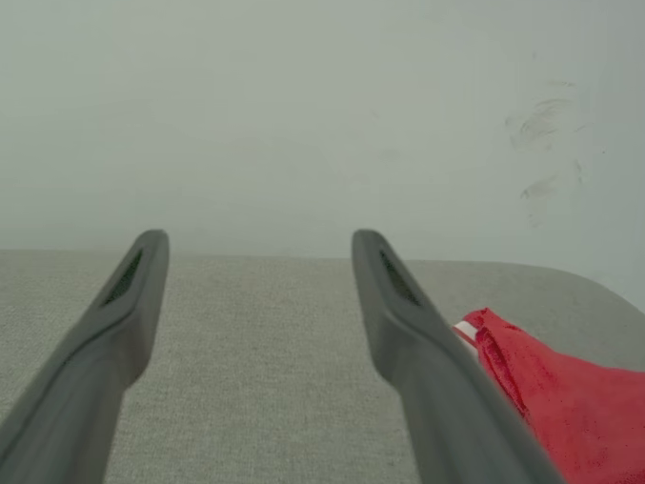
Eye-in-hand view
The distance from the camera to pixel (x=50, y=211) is 65.3 centimetres.
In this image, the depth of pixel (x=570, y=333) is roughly 41.2 centimetres.
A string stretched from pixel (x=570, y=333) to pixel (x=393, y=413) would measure 19.1 centimetres.
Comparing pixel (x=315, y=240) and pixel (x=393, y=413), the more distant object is pixel (x=315, y=240).
